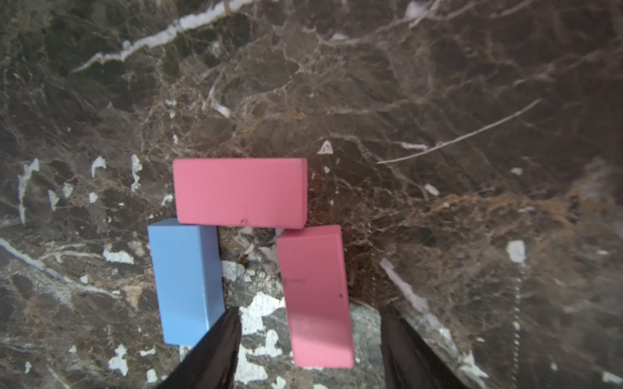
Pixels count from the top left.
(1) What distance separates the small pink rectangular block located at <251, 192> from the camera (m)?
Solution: 0.096 m.
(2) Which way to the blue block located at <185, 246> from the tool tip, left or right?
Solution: Left.
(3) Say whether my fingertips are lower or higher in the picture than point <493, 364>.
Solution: Higher.
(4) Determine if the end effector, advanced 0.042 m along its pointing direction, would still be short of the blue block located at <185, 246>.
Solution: No.
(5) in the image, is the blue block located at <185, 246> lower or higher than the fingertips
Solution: Higher.
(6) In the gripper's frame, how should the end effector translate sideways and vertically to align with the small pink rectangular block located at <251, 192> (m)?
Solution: 0.026 m to the left and 0.046 m up.
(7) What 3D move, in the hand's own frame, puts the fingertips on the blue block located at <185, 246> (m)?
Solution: 0.060 m to the left, 0.021 m up and 0.020 m forward.
